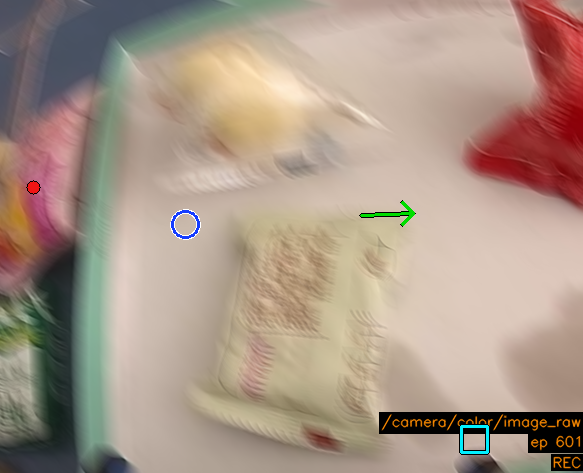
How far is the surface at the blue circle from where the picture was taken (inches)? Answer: 8.0 inches
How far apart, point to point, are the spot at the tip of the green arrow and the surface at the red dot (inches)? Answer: 6.5 inches
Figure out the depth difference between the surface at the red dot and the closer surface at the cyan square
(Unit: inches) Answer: 2.1 inches
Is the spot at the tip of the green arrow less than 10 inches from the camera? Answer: yes
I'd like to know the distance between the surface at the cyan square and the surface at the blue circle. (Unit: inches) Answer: 5.7 inches
